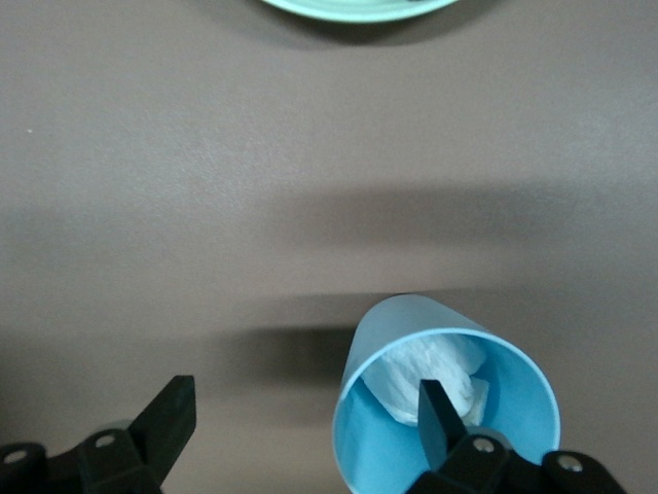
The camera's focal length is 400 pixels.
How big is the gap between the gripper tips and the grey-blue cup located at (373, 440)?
1.3 inches

